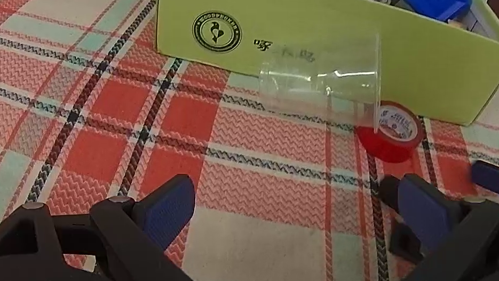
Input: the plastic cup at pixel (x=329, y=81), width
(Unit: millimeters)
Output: 56
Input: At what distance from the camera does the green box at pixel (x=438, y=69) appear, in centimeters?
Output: 29.0
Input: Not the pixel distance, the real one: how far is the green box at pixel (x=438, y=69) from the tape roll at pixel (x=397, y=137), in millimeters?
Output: 63
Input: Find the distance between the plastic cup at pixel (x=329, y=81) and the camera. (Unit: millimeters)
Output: 294
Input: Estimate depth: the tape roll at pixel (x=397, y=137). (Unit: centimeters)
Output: 27.5
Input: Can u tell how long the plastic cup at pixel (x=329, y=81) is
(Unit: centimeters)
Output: 8.9
